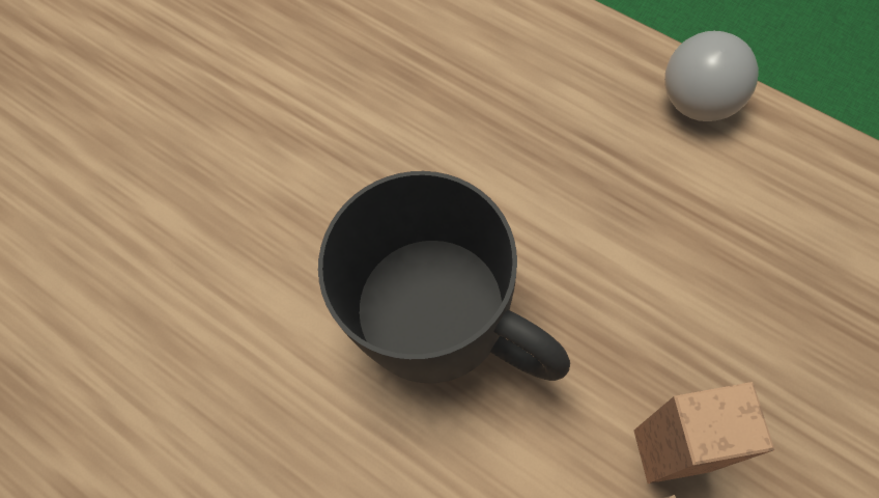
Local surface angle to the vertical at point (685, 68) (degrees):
40 degrees
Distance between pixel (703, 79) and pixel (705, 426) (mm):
161 millimeters
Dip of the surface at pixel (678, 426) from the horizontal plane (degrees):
89 degrees
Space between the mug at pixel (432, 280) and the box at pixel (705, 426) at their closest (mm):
33 millimeters
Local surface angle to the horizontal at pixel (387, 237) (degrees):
85 degrees
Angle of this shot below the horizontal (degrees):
69 degrees
